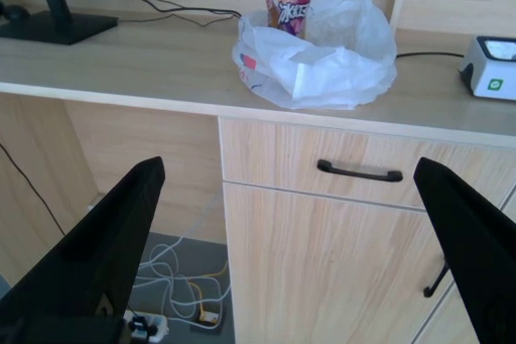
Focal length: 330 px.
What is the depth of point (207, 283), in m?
1.181
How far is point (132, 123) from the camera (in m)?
1.008
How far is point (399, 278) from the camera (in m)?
0.595
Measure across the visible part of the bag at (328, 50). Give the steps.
Actual span ≈ 22.1 cm
Edge pixels: (233, 50), (395, 50)
Span in the image = 395 - 233 = 162 px
